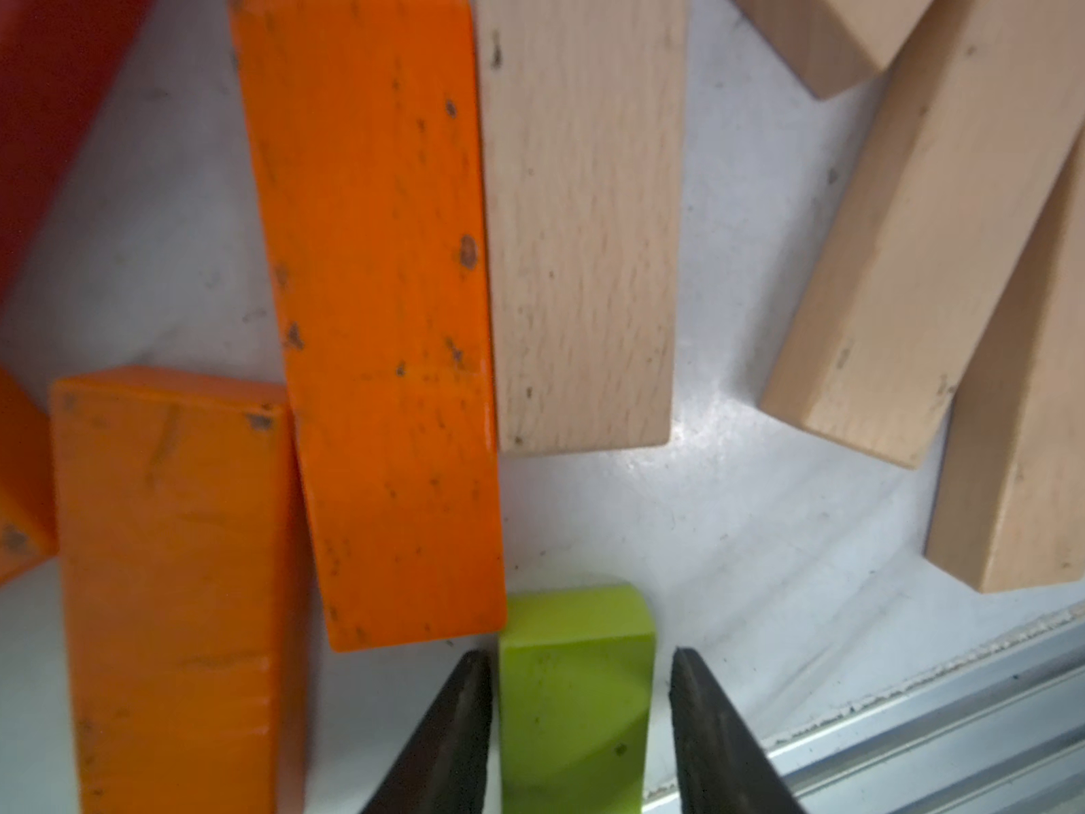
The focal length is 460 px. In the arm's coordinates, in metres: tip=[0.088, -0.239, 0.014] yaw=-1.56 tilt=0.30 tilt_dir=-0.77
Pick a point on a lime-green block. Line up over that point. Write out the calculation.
Lime-green block: at (574, 713)
Going straight down, the gripper lands at: (568, 669)
Gap right in the image ≈ -0.002 m
Gap up in the image ≈ 0.003 m
Image right, in the arm's axes = (cos(yaw), sin(yaw)) = (cos(-1.56), sin(-1.56)) = (0.011, -1.000)
Image up, in the arm's axes = (-sin(yaw), cos(yaw)) = (1.000, 0.011)
Move = gap right × image right + gap up × image up = -0.002 × (0.011, -1.000) + 0.003 × (1.000, 0.011) = (0.003, 0.002) m
Target = tip + move = (0.088, -0.239) + (0.003, 0.002) = (0.091, -0.237) m
Length of the move = √(0.003² + 0.002²) = 0.004 m
Lined up before the move (within 0.02 m)? 0.004 < 0.02, so yes
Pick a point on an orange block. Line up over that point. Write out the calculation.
Orange block: at (387, 317)
Going straight down, the gripper lands at: (568, 669)
Gap right in the image ≈ -0.027 m
Gap up in the image ≈ 0.068 m
Image right, in the arm's axes = (cos(yaw), sin(yaw)) = (cos(-1.56), sin(-1.56)) = (0.011, -1.000)
Image up, in the arm's axes = (-sin(yaw), cos(yaw)) = (1.000, 0.011)
Move = gap right × image right + gap up × image up = -0.027 × (0.011, -1.000) + 0.068 × (1.000, 0.011) = (0.068, 0.028) m
Target = tip + move = (0.088, -0.239) + (0.068, 0.028) = (0.156, -0.211) m
Length of the move = √(0.068² + 0.028²) = 0.074 m
Lined up before the move (within 0.02 m)? 0.074 ≥ 0.02, so no
